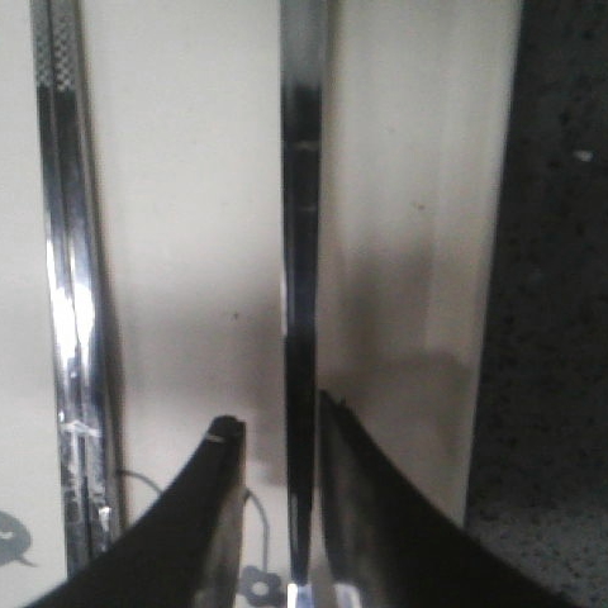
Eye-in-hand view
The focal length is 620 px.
Q: lateral offset of the thin shiny metal shaft @ (88, 452) from the end effector's fingertips. In centimetres, please. A rough figure will do. Answer in a sentence.
It's 5 centimeters to the left.
How far should the end effector advance along its axis to be level with the thin shiny metal shaft @ (88, 452), in centimetres? A rough figure will do. Tell me briefly.
2 centimeters or so.
